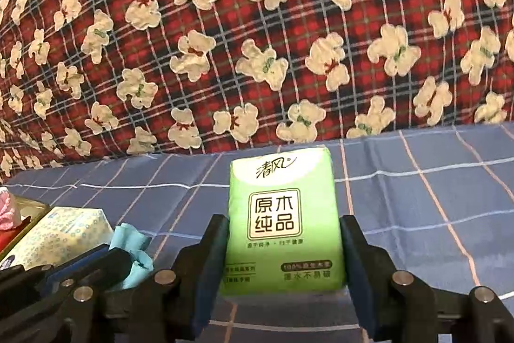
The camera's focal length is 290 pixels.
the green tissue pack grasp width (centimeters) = 4.4
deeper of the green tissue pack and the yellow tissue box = yellow tissue box
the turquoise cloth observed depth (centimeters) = 14.8
